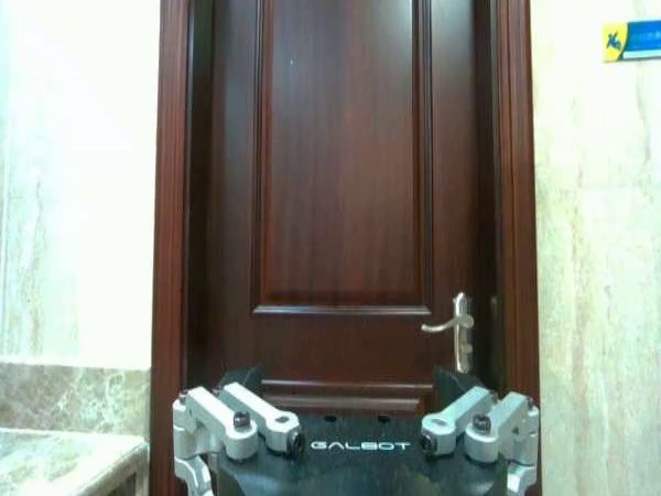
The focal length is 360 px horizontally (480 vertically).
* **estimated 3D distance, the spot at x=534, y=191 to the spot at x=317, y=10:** 61.2 centimeters
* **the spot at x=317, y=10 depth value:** 90.8 centimeters
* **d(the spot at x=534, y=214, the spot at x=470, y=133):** 21.8 centimeters
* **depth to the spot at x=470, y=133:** 85.0 centimeters
